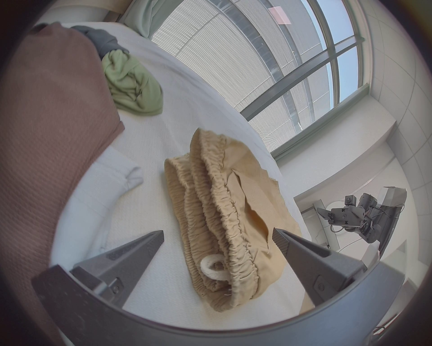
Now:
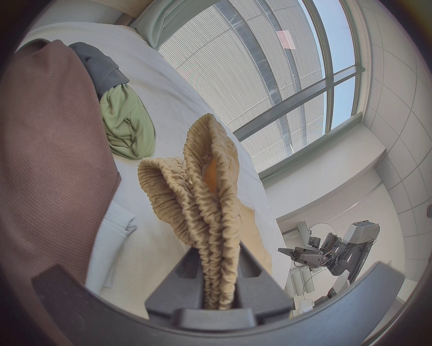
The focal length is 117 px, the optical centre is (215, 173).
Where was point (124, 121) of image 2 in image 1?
[127, 75]
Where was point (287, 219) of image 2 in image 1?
[304, 198]
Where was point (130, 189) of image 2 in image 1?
[135, 140]
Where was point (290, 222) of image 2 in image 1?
[307, 201]
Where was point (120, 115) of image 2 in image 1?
[123, 70]
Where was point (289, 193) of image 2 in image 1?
[302, 172]
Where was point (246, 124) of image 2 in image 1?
[251, 104]
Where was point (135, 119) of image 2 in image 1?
[139, 73]
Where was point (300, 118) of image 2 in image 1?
[306, 95]
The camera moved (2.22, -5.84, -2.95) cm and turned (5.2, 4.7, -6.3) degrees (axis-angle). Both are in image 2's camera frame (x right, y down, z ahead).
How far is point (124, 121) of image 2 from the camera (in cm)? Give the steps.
In image 1: (127, 75)
Lens distortion: too large to triangulate
Depth ≈ 13.5 cm
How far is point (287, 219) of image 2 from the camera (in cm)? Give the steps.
In image 1: (304, 198)
Lens distortion: too large to triangulate
Depth ≈ 209.5 cm
